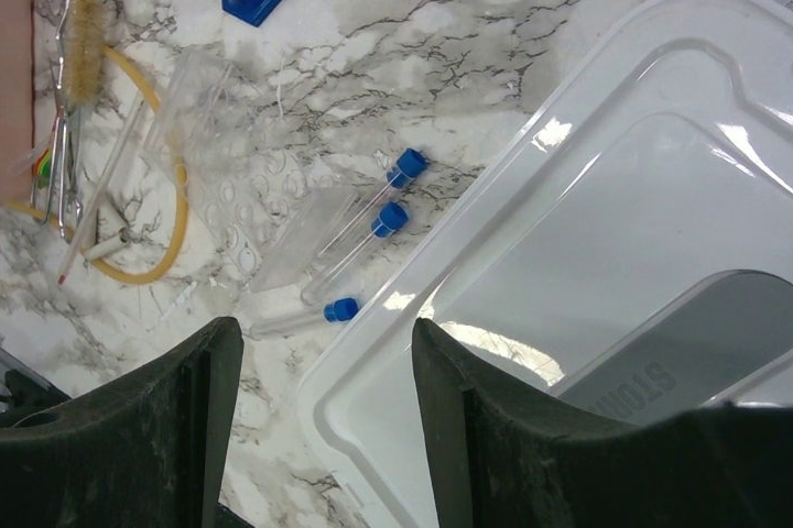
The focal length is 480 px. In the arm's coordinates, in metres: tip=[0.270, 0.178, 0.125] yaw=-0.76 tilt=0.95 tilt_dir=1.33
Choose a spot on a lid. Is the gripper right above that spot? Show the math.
Lid: at (606, 268)
Going straight down, the gripper lands at: (457, 288)
Gap right in the picture ~ 0.067 m
Gap up in the picture ~ 0.014 m
Picture right, in the arm's axes = (cos(yaw), sin(yaw)) = (cos(-0.76), sin(-0.76)) = (0.725, -0.689)
Picture up, in the arm's axes = (-sin(yaw), cos(yaw)) = (0.689, 0.725)
Move = gap right * picture right + gap up * picture up = 0.067 * (0.725, -0.689) + 0.014 * (0.689, 0.725) = (0.058, -0.036) m
New position = tip + move = (0.270, 0.178) + (0.058, -0.036) = (0.328, 0.142) m
Length of the move = sqrt(0.058**2 + (-0.036)**2) = 0.068 m
Lined up (within 0.02 m)? 0.068 >= 0.02, so no
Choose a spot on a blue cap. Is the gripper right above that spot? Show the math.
Blue cap: at (340, 310)
Going straight down, the gripper lands at: (457, 288)
Gap right in the picture ~ -0.067 m
Gap up in the picture ~ -0.017 m
Picture right, in the arm's axes = (cos(yaw), sin(yaw)) = (cos(-0.76), sin(-0.76)) = (0.725, -0.689)
Picture up, in the arm's axes = (-sin(yaw), cos(yaw)) = (0.689, 0.725)
Move = gap right * picture right + gap up * picture up = -0.067 * (0.725, -0.689) + (-0.017) * (0.689, 0.725) = (-0.060, 0.034) m
New position = tip + move = (0.270, 0.178) + (-0.060, 0.034) = (0.210, 0.212) m
Length of the move = sqrt((-0.060)**2 + 0.034**2) = 0.069 m
Lined up (within 0.02 m)? 0.069 >= 0.02, so no
